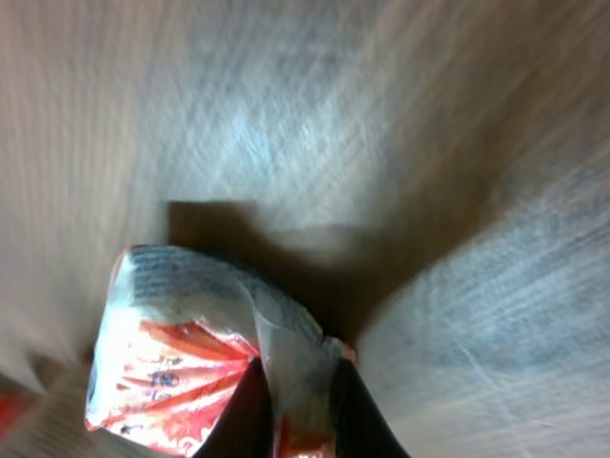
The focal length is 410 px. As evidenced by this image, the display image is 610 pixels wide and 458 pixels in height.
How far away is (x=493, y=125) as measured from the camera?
0.057 meters

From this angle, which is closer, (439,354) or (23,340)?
(439,354)

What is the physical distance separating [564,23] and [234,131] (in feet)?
0.169

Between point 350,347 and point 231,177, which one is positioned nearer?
point 231,177

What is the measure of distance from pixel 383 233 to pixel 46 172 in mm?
88

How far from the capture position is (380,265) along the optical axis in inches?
3.21

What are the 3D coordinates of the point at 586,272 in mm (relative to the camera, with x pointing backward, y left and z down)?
(-66, -45, 7)

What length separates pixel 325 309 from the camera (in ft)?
0.318

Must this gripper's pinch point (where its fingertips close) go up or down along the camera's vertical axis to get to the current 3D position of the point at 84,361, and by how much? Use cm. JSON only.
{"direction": "down", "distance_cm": 2.7}

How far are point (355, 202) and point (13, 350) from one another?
0.239 metres

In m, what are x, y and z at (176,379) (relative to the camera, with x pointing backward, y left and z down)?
(-0.091, 0.028, 0.033)

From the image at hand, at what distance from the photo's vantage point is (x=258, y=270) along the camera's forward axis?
0.097m

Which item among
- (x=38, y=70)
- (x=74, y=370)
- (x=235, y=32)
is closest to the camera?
(x=235, y=32)

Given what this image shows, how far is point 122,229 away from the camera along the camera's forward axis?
0.359 feet

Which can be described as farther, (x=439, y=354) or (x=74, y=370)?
(x=74, y=370)

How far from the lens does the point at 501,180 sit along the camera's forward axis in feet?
0.202

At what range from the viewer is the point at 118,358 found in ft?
0.298

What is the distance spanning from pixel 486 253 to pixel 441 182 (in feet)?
0.052

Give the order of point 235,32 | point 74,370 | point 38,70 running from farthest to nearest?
point 74,370, point 38,70, point 235,32

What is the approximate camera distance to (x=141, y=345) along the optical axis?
3.45 inches

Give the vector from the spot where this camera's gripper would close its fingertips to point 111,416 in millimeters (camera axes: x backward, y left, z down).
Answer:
(-1, 45, 9)

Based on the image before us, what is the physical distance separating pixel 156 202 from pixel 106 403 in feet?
0.158

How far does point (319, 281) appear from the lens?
92 millimetres

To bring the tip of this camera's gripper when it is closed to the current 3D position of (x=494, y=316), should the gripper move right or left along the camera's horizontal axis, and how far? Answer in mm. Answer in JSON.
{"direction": "right", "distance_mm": 37}

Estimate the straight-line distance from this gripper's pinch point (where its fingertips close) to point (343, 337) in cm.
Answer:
1.4

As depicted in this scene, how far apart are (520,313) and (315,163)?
4.7 cm

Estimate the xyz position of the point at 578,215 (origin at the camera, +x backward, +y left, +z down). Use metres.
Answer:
(-0.060, -0.040, -0.002)
